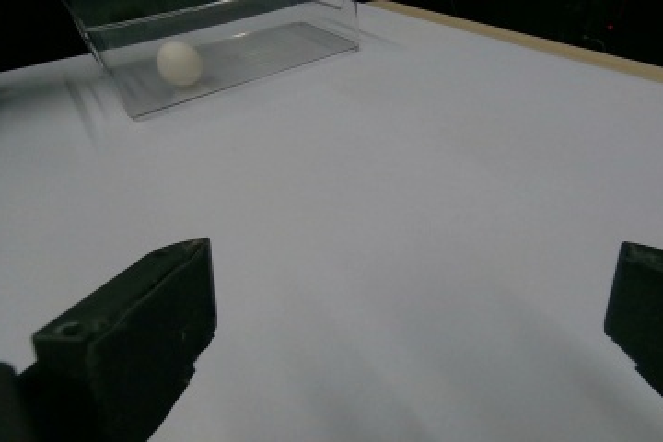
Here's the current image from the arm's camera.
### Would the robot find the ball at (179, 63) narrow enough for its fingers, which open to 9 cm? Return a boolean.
True

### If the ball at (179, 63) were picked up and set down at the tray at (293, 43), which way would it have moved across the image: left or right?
Right.

